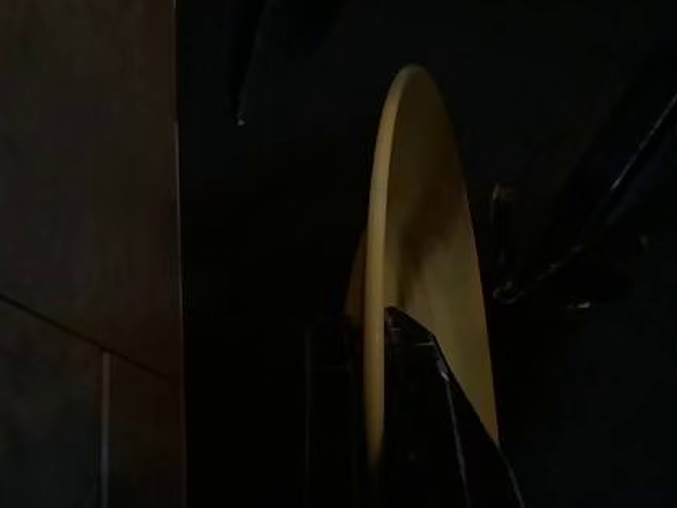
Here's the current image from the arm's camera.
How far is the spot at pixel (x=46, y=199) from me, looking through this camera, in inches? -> Its depth is about 12.8 in.
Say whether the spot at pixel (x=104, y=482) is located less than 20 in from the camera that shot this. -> Yes.
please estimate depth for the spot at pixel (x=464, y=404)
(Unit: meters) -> Looks like 0.085 m.
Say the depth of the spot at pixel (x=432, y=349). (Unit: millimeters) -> That's 93 mm.
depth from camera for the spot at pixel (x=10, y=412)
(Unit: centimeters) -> Estimated at 27.2 cm.
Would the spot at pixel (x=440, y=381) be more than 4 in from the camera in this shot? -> No.
